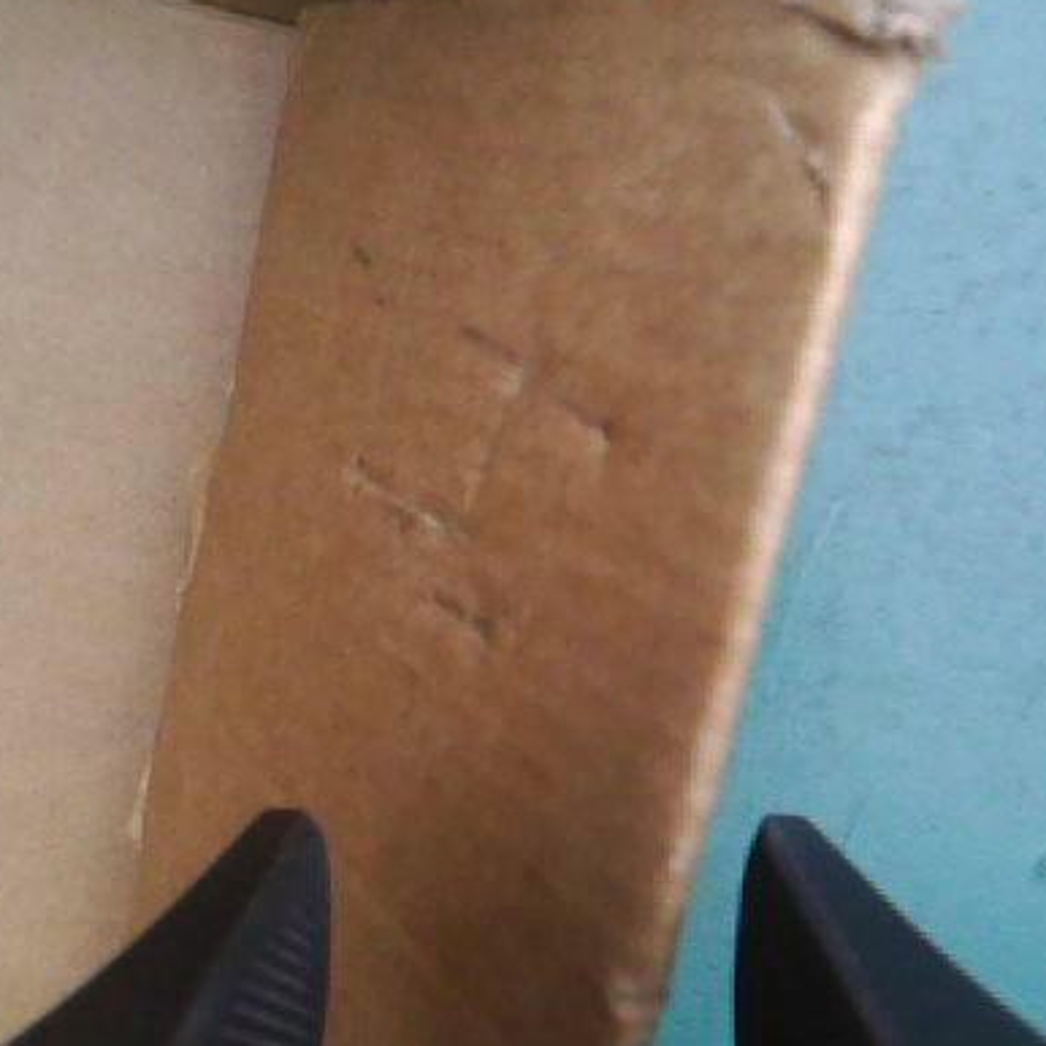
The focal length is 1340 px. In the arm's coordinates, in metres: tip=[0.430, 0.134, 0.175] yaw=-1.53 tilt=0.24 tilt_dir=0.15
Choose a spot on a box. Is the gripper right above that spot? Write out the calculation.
Box: at (9, 632)
Spot straight below the gripper: (540, 697)
Offset right in the image ~ -0.081 m
Offset up in the image ~ 0.008 m
Image right, in the arm's axes = (cos(yaw), sin(yaw)) = (cos(-1.53), sin(-1.53)) = (0.041, -0.999)
Image up, in the arm's axes = (-sin(yaw), cos(yaw)) = (0.999, 0.041)
Move = offset right * image right + offset up * image up = -0.081 * (0.041, -0.999) + 0.008 * (0.999, 0.041) = (0.005, 0.081) m
Target = tip + move = (0.430, 0.134) + (0.005, 0.081) = (0.435, 0.215) m
Distance to move = sqrt(0.005**2 + 0.081**2) = 0.081 m
Lined up (within 0.02 m)? 0.081 >= 0.02, so no
